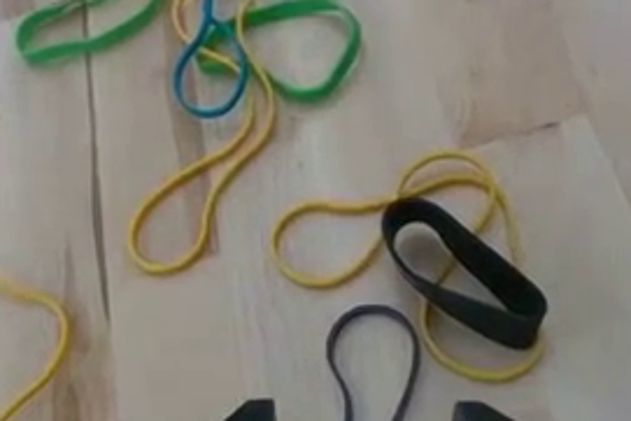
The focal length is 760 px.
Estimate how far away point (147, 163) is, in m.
0.29
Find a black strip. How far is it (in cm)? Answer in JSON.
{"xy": [506, 326], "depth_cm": 21.2}
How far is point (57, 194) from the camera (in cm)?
29.3
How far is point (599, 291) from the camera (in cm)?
22.4
